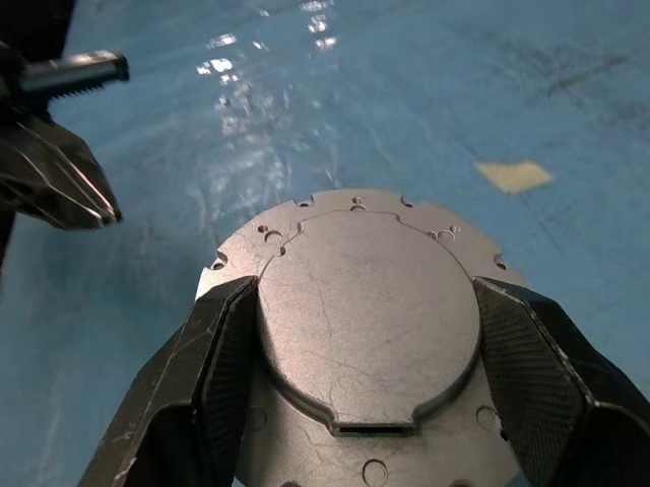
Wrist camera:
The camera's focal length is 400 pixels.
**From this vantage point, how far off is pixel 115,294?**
20.0 cm

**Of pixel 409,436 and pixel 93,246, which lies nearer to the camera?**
pixel 409,436

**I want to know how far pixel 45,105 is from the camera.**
16.3 cm

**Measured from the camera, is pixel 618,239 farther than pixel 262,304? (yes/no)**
yes

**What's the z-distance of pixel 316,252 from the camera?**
10.4 cm

